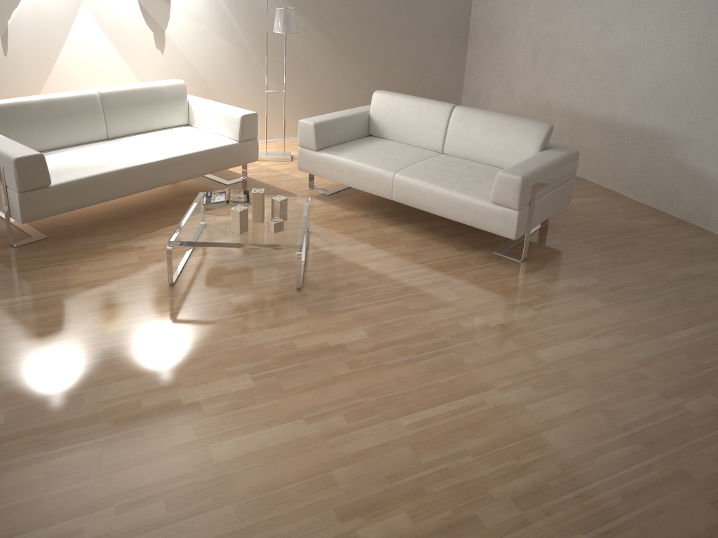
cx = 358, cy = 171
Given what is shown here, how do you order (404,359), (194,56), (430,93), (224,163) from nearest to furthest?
1. (404,359)
2. (224,163)
3. (194,56)
4. (430,93)

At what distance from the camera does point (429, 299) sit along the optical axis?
325 centimetres

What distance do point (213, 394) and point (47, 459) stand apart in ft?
1.99

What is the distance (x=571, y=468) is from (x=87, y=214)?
10.8 feet

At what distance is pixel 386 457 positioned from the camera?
7.17ft

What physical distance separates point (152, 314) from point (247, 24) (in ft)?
10.8

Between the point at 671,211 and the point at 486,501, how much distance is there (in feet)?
10.9

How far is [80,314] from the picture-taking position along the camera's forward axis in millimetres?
2947

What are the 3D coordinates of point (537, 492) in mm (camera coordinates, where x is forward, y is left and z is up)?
(2067, -601, -1085)

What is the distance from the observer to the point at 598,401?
99.8 inches

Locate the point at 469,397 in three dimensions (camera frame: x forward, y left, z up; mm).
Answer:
(2515, -452, -929)

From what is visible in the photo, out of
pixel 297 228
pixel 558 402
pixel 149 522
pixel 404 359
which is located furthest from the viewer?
pixel 297 228

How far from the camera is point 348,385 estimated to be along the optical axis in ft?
8.36

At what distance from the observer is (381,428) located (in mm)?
2320

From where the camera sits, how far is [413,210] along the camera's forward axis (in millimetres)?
4450

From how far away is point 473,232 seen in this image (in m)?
4.13

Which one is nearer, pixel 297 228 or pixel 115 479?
pixel 115 479

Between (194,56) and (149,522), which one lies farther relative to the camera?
(194,56)

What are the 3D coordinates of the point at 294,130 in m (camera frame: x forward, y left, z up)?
(6.08, 0.64, 0.40)

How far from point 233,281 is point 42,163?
50.1 inches

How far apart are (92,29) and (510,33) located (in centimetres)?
381

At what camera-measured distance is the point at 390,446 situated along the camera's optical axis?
7.33ft

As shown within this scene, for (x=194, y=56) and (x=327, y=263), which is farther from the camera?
(x=194, y=56)
